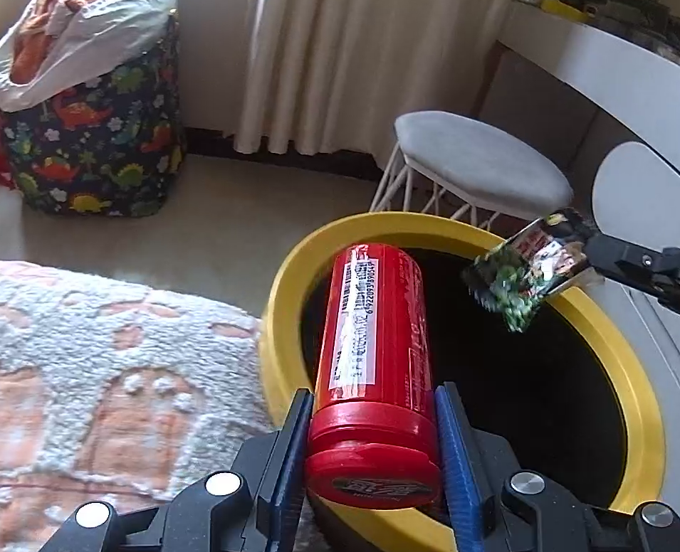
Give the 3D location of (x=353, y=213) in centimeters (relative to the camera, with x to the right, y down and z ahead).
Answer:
(3.9, -18.5, 129.4)

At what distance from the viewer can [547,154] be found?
132.1 centimetres

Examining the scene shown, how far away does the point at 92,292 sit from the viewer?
0.251m

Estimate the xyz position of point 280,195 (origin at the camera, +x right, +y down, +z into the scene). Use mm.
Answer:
(-178, -237, 1278)

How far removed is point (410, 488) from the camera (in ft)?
0.315

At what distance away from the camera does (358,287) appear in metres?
0.138

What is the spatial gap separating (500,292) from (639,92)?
0.592m

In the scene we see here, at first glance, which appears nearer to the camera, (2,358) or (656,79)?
(2,358)

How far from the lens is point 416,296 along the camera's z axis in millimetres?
139

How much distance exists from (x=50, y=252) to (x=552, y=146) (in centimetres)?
152.1

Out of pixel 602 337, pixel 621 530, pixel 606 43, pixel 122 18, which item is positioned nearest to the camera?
pixel 621 530

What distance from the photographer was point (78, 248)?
959mm

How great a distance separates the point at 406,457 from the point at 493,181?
634 millimetres

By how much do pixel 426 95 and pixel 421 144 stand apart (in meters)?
0.519

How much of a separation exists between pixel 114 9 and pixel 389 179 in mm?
713

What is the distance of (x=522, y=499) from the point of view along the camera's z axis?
0.068 metres

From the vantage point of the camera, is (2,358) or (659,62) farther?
(659,62)

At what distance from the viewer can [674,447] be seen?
1.315 ft

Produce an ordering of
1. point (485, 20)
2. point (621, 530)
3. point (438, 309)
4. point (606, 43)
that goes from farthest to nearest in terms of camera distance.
point (485, 20), point (606, 43), point (438, 309), point (621, 530)

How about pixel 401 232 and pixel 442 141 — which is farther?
pixel 442 141

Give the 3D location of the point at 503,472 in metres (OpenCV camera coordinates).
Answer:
(0.034, 0.041, 0.080)

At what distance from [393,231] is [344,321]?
0.195 m

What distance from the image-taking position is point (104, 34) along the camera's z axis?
2.367 feet
